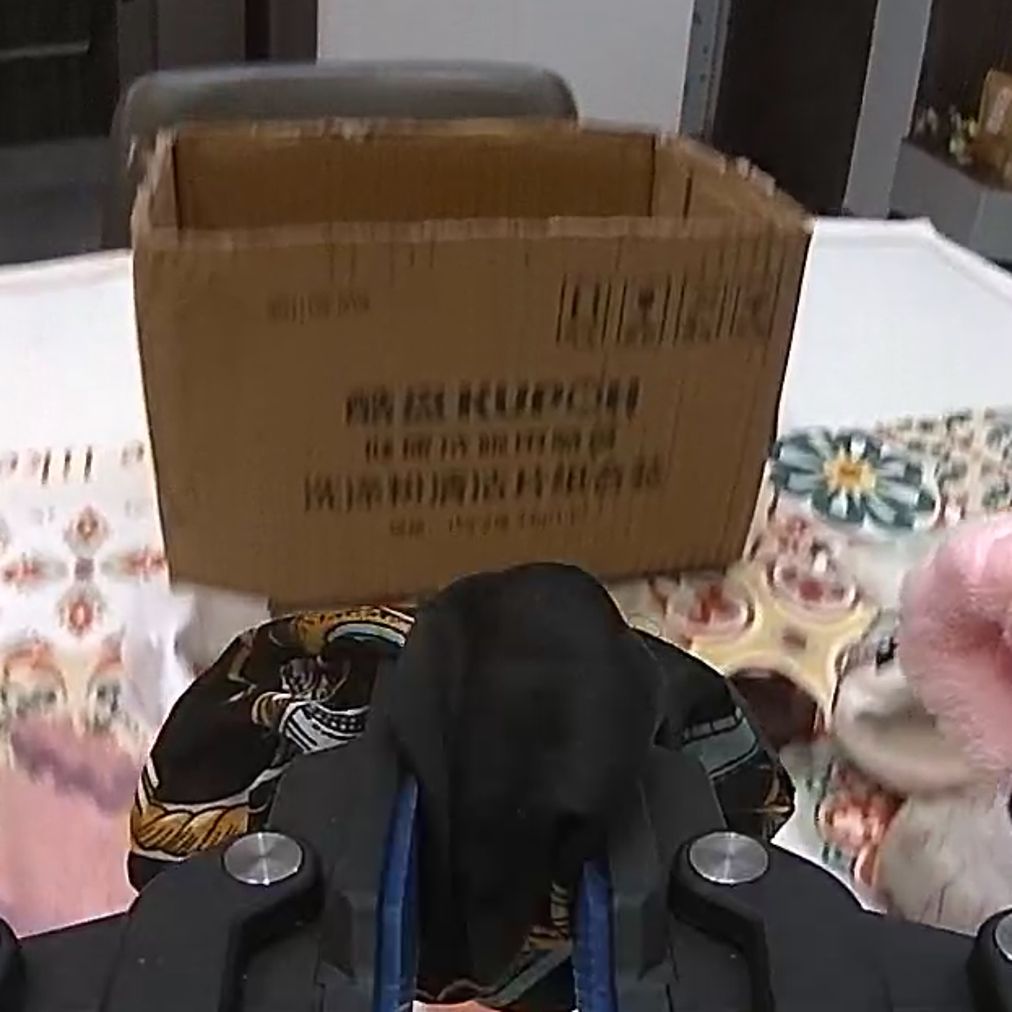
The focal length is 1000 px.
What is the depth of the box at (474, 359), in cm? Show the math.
Real span ≈ 22.7 cm
Endpoints: (144, 367), (787, 353)
Span in the image = sqrt((787 - 144)^2 + (367 - 353)^2) = 643 px
Distance from the camera = focal length * real span / span in the image = 1000 * 22.7 / 643 = 35.3 cm
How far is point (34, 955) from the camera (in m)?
0.070
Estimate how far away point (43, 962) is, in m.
0.069
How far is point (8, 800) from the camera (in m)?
0.273
